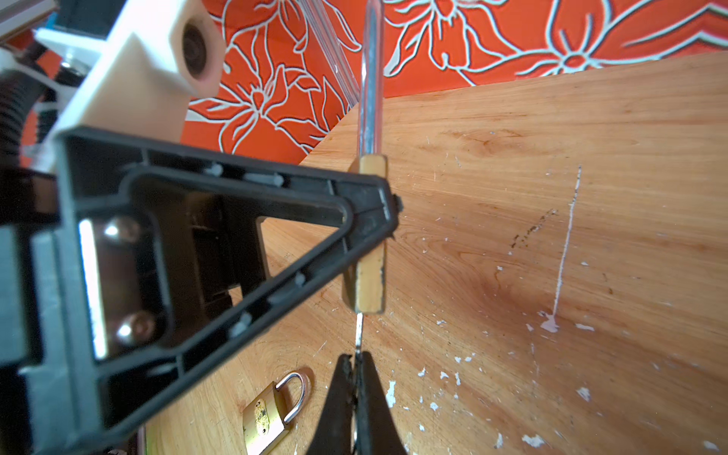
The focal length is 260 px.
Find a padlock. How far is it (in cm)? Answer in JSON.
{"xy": [266, 425], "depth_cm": 24.0}
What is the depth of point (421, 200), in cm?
35.8
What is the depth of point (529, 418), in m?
0.174
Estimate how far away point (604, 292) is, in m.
0.197
